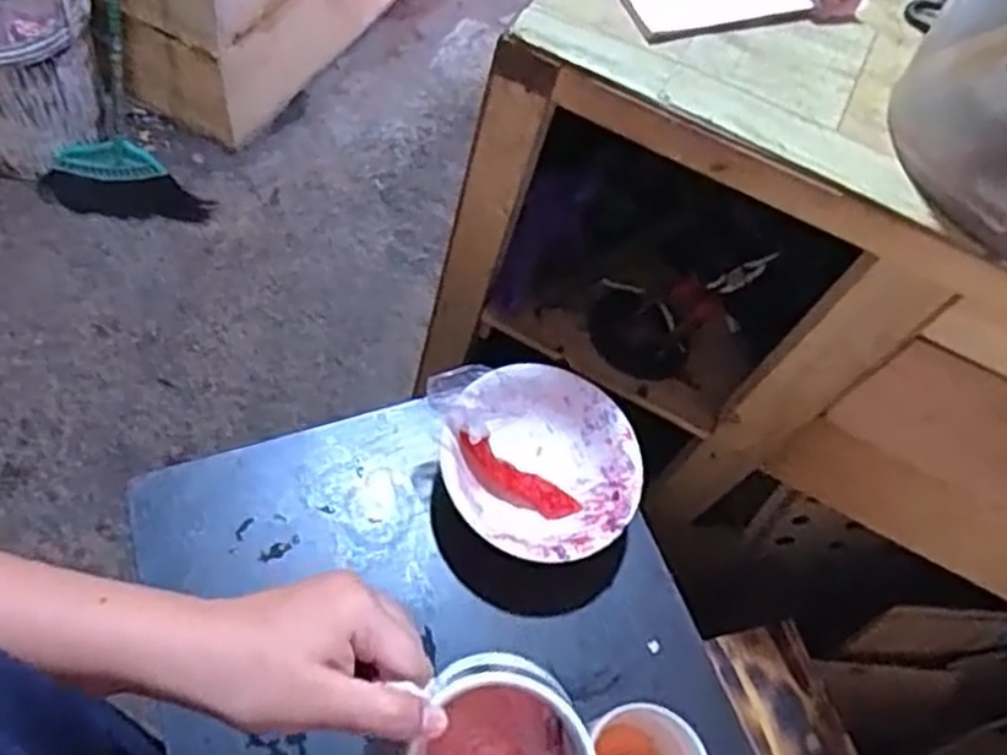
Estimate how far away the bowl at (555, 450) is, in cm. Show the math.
Endpoints: (439, 464), (643, 464)
Physical size ~ 16.4 cm
Size in pixels = 643 - 439 = 204 px
Focal length ~ 860 px
Distance from the camera = focal length * physical size / size in pixels = 860 * 16.4 / 204 = 69.1 cm
